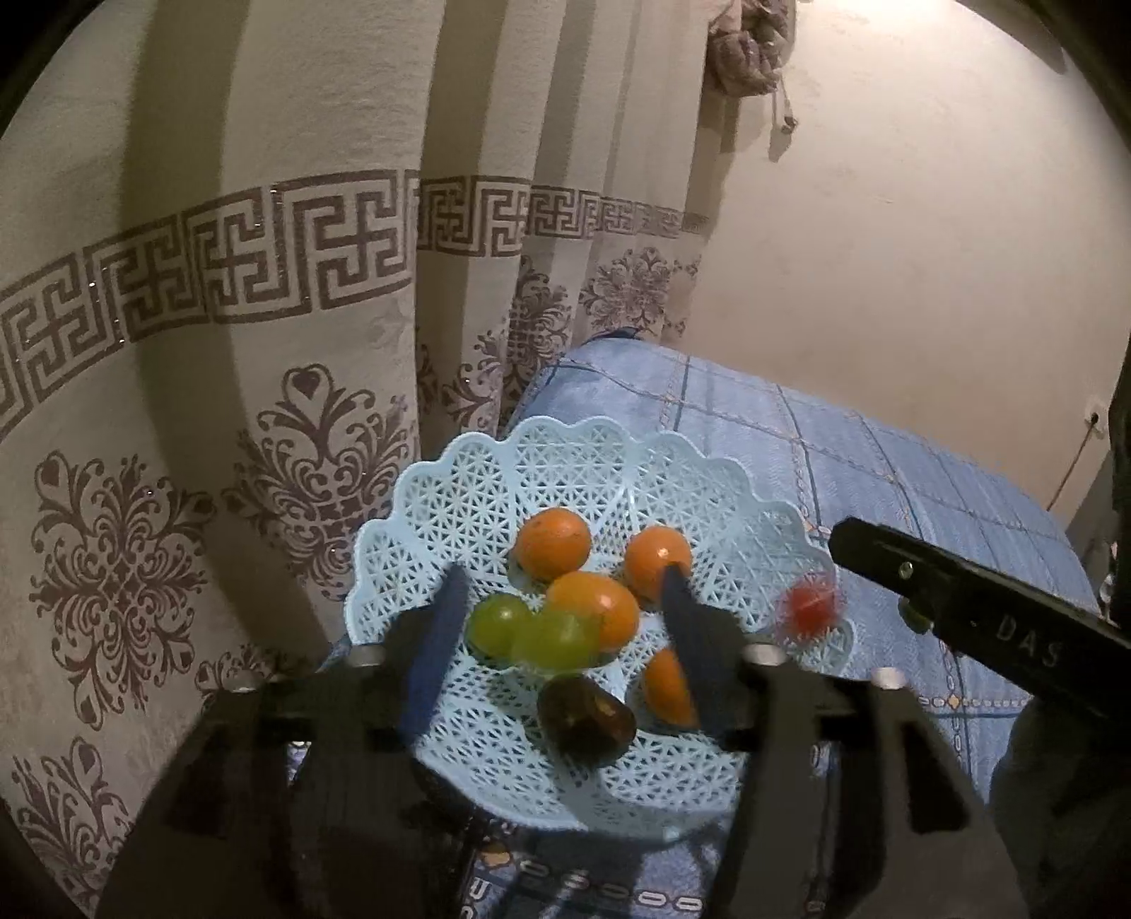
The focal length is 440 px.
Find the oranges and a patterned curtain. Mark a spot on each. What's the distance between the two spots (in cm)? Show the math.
Oranges: pixel (552, 545), depth ≈ 20.9 cm
Patterned curtain: pixel (213, 283), depth ≈ 11.4 cm
Difference in the image plane ≈ 16.6 cm
Depth difference = 20.9 - 11.4 = 9.5 cm
Total distance = √(difference in the image plane² + depth difference²) = √(16.6² + 9.5²) = 19.1 cm
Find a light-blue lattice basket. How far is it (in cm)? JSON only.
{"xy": [453, 495], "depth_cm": 22.0}
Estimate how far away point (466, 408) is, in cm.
28.3
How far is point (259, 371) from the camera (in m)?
0.13
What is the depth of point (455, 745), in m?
0.12
